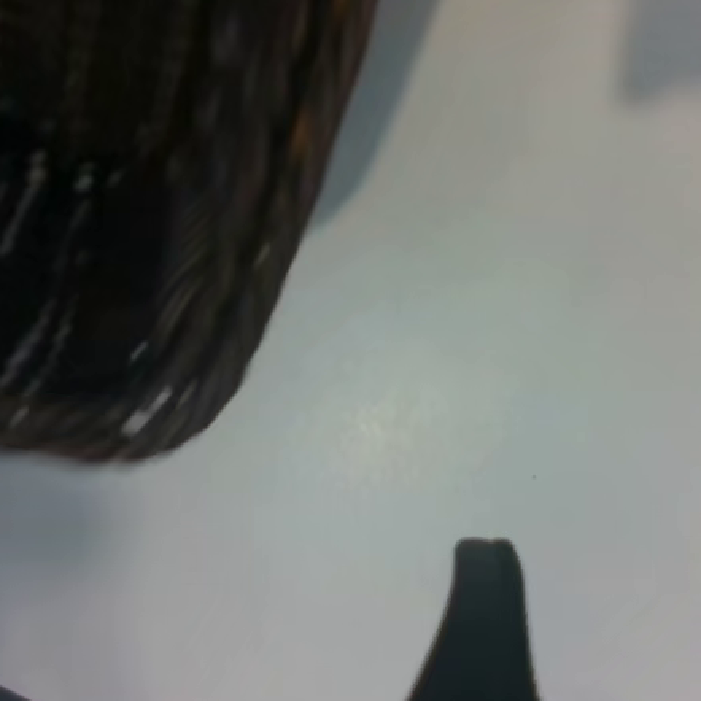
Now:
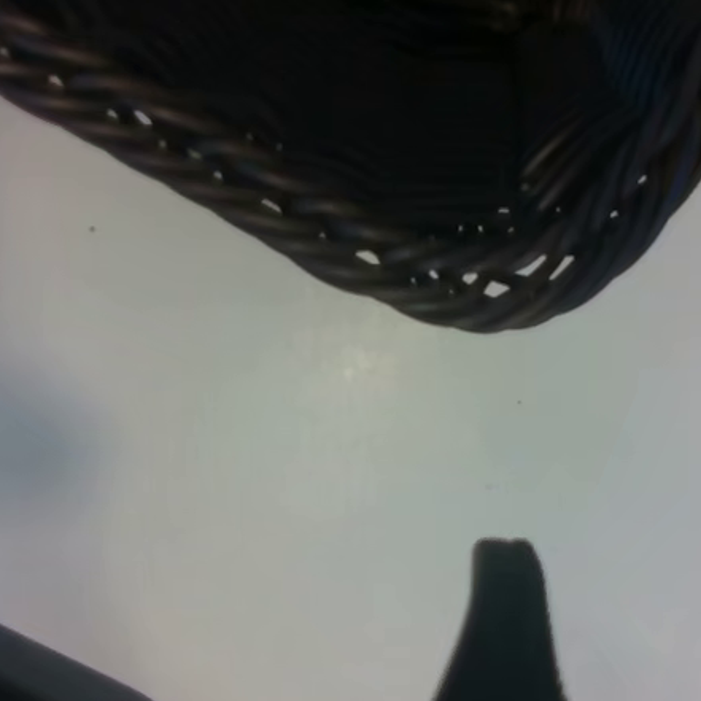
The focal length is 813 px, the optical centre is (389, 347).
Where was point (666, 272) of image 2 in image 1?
[676, 351]
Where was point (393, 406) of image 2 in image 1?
[410, 480]
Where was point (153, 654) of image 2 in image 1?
out of view
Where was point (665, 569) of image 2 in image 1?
[682, 645]
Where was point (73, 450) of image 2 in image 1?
[98, 523]
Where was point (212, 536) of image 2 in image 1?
[231, 609]
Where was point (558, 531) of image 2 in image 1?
[575, 606]
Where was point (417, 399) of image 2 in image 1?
[433, 474]
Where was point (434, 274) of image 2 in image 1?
moved
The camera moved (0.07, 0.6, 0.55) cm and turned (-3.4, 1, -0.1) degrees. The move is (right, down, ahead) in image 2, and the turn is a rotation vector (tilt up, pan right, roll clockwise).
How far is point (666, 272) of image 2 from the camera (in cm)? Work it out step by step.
Same point in image 1: (676, 351)
Lens distortion: small
Corrected for the turn = (676, 351) rotated by (3.4, -1, 0.1) degrees = (661, 303)
Parallax in y = 303 - 272 = 31 px
Pixels from centre = 303 - 347 = -44 px
Depth = (focal length × move down - pixels from centre × move ahead) / parallax = (813 × 0.6 - (-44) × 0.55) / 31 = (487.8 - (-24.2)) / 31 = 512 / 31 = 16.5 cm
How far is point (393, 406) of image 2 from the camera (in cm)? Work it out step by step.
Same point in image 1: (410, 480)
Lens distortion: small
Corrected for the turn = (410, 480) rotated by (3.4, -1, 0.1) degrees = (396, 431)
Parallax in y = 431 - 406 = 25 px
Pixels from centre = 431 - 347 = 84 px
Depth = (focal length × move down - pixels from centre × move ahead) / parallax = (813 × 0.6 - 84 × 0.55) / 25 = (487.8 - 46.2) / 25 = 441.6 / 25 = 17.7 cm
